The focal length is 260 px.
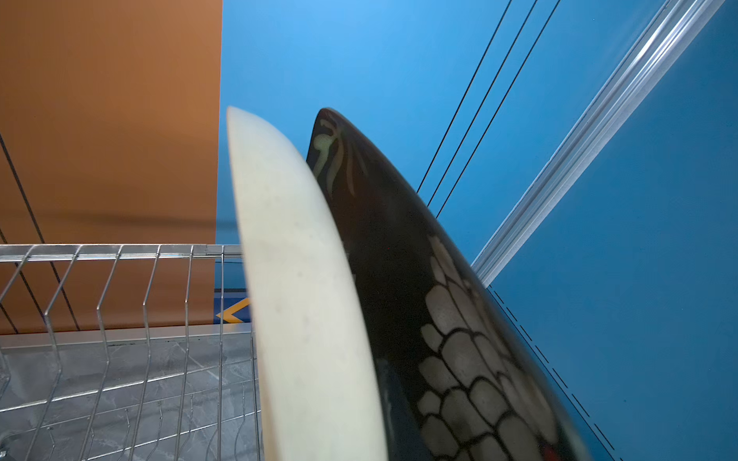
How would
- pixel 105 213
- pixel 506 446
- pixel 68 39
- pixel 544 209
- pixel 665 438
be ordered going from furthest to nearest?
pixel 544 209
pixel 665 438
pixel 105 213
pixel 68 39
pixel 506 446

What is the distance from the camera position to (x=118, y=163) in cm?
30.8

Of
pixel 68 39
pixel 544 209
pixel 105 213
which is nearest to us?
pixel 68 39

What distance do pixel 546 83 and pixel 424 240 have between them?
466mm

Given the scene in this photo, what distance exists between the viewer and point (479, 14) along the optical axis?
33.1 cm

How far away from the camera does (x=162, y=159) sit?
32.1 cm

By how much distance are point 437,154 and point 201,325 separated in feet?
1.76

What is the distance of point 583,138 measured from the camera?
48.3 cm

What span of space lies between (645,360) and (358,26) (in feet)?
1.99

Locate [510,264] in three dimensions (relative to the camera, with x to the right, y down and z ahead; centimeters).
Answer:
(32.7, 7.2, 62.7)

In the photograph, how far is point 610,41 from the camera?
0.41m

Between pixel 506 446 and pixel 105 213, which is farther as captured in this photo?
pixel 105 213

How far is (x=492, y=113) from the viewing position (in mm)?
427

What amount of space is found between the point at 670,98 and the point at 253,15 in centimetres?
59.0

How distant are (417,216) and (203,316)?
0.56 m

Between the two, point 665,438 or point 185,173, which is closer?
point 185,173

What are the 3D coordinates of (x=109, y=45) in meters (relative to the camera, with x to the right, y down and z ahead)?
(-0.255, -0.170, 0.245)

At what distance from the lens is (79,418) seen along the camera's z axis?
0.35 meters

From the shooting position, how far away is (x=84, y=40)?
0.782 feet

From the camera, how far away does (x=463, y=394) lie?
8.4 cm

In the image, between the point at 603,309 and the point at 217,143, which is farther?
the point at 603,309

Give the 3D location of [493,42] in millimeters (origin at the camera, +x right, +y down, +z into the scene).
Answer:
(168, -239, 357)

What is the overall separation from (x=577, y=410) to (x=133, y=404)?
2.394 feet
